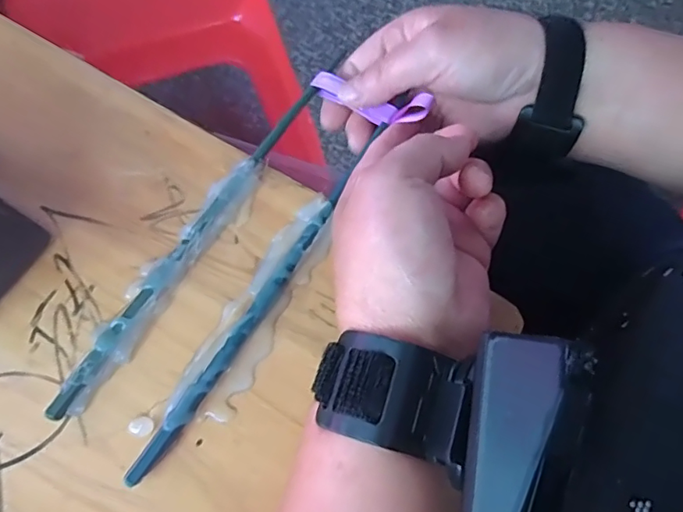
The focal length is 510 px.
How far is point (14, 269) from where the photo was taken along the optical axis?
257 millimetres

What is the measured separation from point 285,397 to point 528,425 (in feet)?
0.40

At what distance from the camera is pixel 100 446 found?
0.23 meters

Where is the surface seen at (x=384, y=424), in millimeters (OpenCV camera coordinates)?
(14, 55, 166)

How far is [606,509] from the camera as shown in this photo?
183 millimetres

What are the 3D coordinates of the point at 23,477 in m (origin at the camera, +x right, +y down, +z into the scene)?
(-0.138, 0.096, 0.232)

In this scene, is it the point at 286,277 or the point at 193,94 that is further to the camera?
the point at 193,94

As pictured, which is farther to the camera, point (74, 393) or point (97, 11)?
point (97, 11)

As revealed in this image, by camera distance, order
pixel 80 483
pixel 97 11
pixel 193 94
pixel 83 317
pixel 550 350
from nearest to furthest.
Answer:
pixel 550 350 → pixel 80 483 → pixel 83 317 → pixel 97 11 → pixel 193 94

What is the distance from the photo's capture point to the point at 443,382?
17.3cm

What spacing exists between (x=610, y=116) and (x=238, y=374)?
0.760ft

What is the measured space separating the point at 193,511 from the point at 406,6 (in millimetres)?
1231

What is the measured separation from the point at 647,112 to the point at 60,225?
12.16 inches

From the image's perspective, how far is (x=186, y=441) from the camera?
0.23 m

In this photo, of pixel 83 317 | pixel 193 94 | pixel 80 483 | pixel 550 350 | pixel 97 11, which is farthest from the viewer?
pixel 193 94

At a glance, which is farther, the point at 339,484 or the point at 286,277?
the point at 286,277

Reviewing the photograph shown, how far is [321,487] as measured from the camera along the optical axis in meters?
0.17

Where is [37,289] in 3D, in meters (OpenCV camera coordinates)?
(-0.148, 0.016, 0.260)

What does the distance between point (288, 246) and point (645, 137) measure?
19.8 cm

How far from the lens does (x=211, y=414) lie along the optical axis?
237 mm

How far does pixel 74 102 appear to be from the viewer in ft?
0.97

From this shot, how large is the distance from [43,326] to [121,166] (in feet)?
0.29

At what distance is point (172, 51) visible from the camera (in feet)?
2.19
